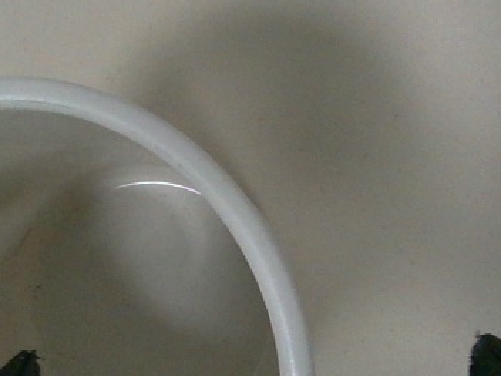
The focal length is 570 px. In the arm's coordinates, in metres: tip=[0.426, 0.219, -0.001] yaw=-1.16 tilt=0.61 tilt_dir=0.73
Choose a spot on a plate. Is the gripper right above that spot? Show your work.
Plate: pixel (412, 93)
Spot straight below the gripper: (257, 318)
Offset right in the image ≈ 0.043 m
Offset up in the image ≈ 0.065 m
Image right, in the arm's axes = (cos(yaw), sin(yaw)) = (cos(-1.16), sin(-1.16)) = (0.399, -0.917)
Image up, in the arm's axes = (-sin(yaw), cos(yaw)) = (0.917, 0.399)
Move = offset right × image right + offset up × image up = 0.043 × (0.399, -0.917) + 0.065 × (0.917, 0.399) = (0.077, -0.013) m
Target = tip + move = (0.426, 0.219) + (0.077, -0.013) = (0.503, 0.206) m
Distance to move = √(0.077² + (-0.013)²) = 0.078 m
Lined up (within 0.02 m)? 0.078 ≥ 0.02, so no
